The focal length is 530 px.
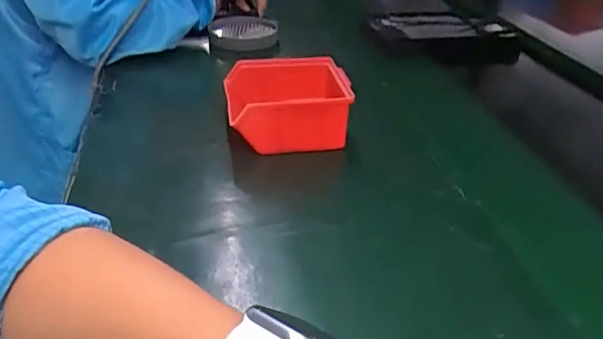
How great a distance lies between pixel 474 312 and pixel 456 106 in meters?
0.454

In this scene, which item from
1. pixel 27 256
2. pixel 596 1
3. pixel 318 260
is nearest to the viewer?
pixel 27 256

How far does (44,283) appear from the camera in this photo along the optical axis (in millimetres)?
245

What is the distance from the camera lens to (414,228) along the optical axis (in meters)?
0.473

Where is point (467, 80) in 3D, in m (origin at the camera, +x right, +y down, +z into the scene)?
(0.278, -0.148, 0.891)

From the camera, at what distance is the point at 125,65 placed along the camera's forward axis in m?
0.758

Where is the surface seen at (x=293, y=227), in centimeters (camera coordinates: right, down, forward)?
(-0.7, 5.1, 47.4)

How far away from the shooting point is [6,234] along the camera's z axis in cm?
25.7

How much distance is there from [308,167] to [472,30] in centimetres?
54.0

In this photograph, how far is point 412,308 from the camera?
522 mm

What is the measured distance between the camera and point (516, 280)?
0.497 metres

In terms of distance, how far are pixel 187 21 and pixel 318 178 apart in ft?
1.095

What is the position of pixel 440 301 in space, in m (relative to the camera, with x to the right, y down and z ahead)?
(0.135, 0.128, 0.516)

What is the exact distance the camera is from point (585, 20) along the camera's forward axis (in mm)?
1273

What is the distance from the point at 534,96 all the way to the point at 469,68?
0.121m

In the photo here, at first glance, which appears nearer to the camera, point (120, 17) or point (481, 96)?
point (120, 17)

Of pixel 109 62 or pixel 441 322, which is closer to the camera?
pixel 441 322

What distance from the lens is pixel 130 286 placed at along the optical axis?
243mm

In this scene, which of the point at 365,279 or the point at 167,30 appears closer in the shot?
the point at 365,279

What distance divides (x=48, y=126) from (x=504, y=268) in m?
0.693

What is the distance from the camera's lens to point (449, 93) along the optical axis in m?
0.880

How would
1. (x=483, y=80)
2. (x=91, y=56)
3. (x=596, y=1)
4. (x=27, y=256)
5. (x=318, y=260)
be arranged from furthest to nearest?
(x=596, y=1), (x=483, y=80), (x=91, y=56), (x=318, y=260), (x=27, y=256)

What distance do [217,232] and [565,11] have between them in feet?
3.626
